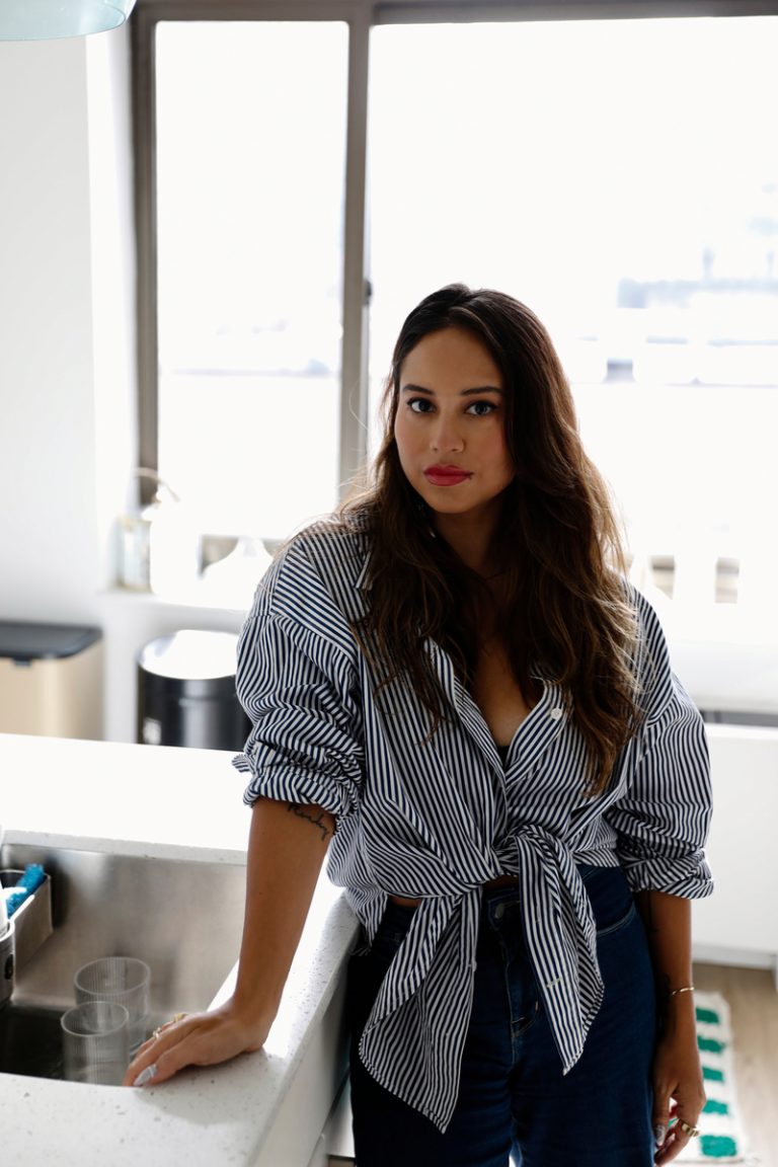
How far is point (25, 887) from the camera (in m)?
1.305
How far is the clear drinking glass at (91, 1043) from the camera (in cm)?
116.0
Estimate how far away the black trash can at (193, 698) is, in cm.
273.2
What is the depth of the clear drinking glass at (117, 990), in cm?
125.4
